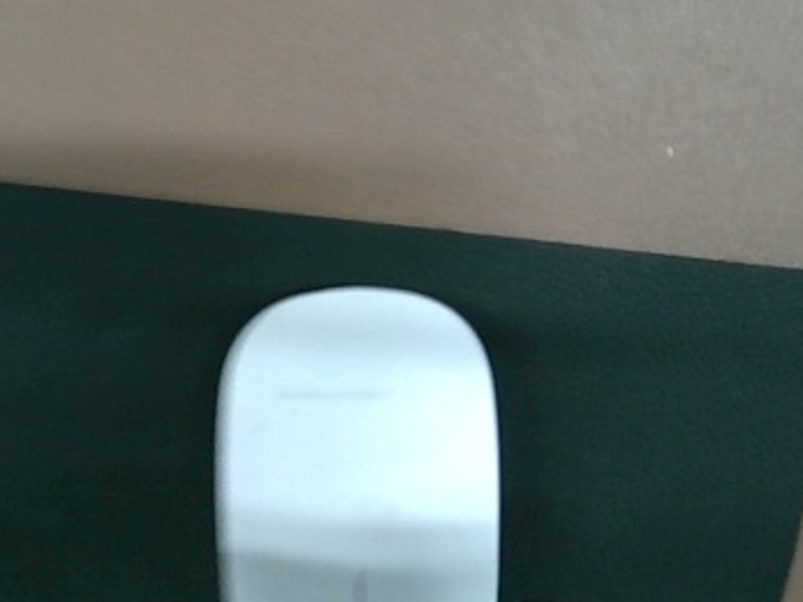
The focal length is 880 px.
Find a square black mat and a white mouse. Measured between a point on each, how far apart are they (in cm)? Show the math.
Square black mat: pixel (57, 419), depth ~ 20.4 cm
White mouse: pixel (358, 505), depth ~ 18.2 cm
Offset across the image ~ 7.0 cm
Depth offset = 20.4 - 18.2 = 2.2 cm
Total distance = sqrt(offset across the image**2 + depth offset**2) = sqrt(7.0**2 + 2.2**2) = 7.3 cm
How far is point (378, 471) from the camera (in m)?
0.18
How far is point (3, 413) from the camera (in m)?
0.20
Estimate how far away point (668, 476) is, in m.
0.20
